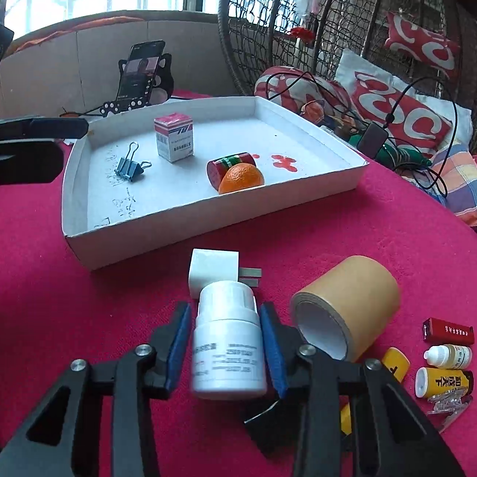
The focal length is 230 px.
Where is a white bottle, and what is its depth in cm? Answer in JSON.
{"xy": [227, 352], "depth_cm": 8.6}
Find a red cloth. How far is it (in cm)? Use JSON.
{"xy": [80, 294], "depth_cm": 13.8}
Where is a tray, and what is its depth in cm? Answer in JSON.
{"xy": [139, 238], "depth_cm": 14.7}
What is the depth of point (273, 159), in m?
0.26
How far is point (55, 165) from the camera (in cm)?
6.8
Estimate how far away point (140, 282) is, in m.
0.15
